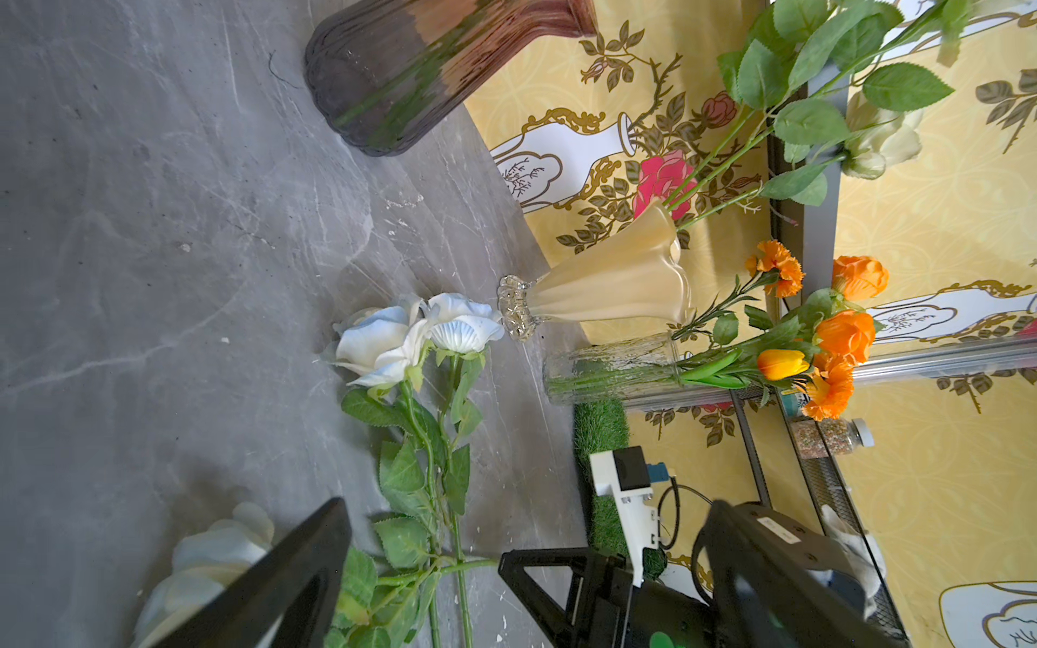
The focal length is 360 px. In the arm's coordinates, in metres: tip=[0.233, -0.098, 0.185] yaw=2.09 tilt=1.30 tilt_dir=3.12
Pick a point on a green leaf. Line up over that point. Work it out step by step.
Green leaf: pixel (902, 86)
Going straight down, the gripper lands at: (208, 523)
Offset right in the picture ≈ 0.188 m
Offset up in the picture ≈ 0.273 m
Picture right, in the arm's axes = (cos(yaw), sin(yaw)) = (cos(2.09), sin(2.09)) = (-0.496, 0.868)
Picture up, in the arm's axes = (-sin(yaw), cos(yaw)) = (-0.868, -0.496)
Move = offset right × picture right + offset up × picture up = 0.188 × (-0.496, 0.868) + 0.273 × (-0.868, -0.496) = (-0.330, 0.028) m
Target = tip + move = (0.233, -0.098) + (-0.330, 0.028) = (-0.097, -0.070) m
Length of the move = √((-0.330)² + 0.028²) = 0.331 m
Already lined up (within 0.02 m)? 0.331 ≥ 0.02, so no
